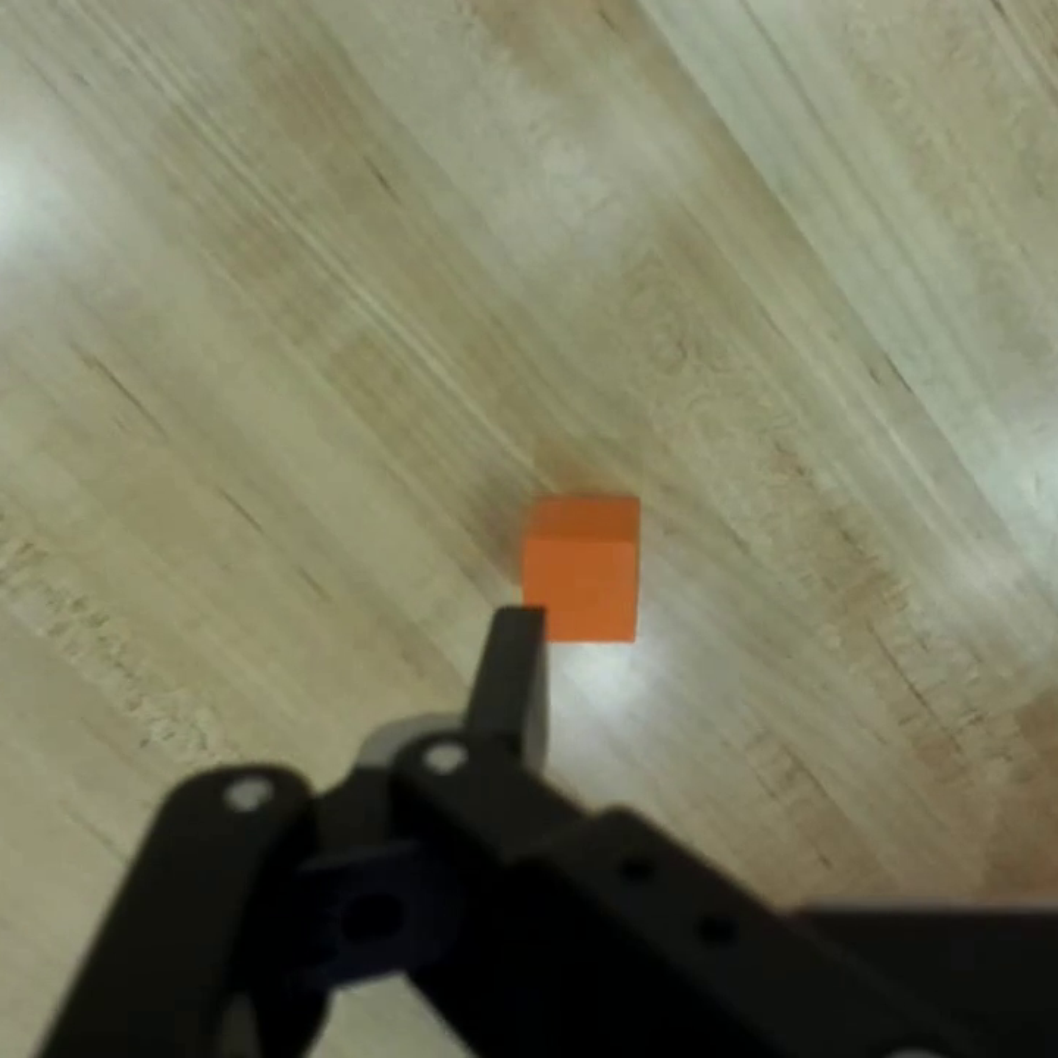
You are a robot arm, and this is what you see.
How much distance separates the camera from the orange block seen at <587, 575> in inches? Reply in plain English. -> Along the camera's viewing axis, the orange block seen at <587, 575> is 9.3in out.
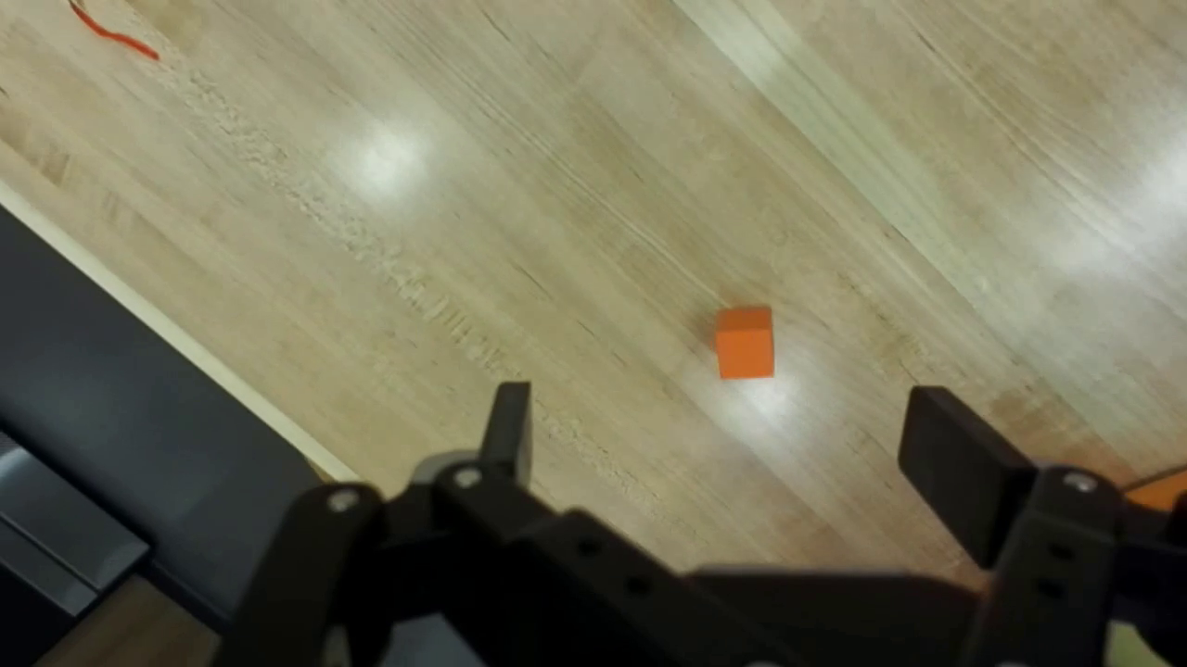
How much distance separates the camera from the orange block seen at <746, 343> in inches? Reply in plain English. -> Along the camera's viewing axis, the orange block seen at <746, 343> is 12.6in out.
